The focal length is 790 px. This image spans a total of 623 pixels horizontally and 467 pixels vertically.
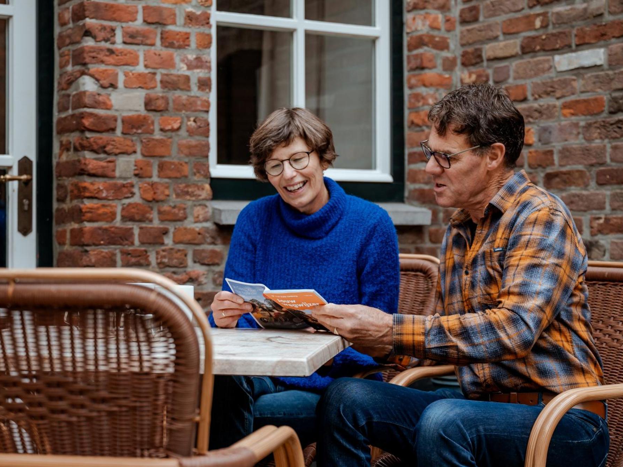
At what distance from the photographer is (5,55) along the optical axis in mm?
3561

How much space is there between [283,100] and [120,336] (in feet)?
9.95

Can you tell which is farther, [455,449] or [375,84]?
[375,84]

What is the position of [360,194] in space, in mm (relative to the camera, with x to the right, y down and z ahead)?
(258, -203, 4157)

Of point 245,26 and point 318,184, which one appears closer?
point 318,184

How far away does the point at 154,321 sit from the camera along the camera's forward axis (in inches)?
47.7

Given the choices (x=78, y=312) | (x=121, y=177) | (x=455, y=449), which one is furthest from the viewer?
(x=121, y=177)

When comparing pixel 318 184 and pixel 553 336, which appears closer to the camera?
pixel 553 336

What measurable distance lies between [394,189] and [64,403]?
318 centimetres

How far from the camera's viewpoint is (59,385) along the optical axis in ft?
4.05

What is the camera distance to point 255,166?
2.62 m

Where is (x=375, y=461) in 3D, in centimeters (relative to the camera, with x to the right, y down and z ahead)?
(19, 66, 228)

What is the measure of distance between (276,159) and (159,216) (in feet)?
3.98

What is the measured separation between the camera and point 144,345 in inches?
48.0

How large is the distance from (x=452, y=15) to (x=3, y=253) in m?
2.58

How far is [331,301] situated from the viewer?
2.44 metres

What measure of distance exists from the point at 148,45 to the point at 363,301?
1797mm

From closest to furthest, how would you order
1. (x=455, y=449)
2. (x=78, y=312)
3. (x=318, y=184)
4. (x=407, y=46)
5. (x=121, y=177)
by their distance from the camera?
(x=78, y=312) < (x=455, y=449) < (x=318, y=184) < (x=121, y=177) < (x=407, y=46)

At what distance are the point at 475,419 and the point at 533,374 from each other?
23 cm

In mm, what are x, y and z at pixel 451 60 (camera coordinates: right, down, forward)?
(758, -933, 4270)

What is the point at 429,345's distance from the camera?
193cm

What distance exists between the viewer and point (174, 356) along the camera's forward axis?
1.23 metres

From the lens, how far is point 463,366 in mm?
2116
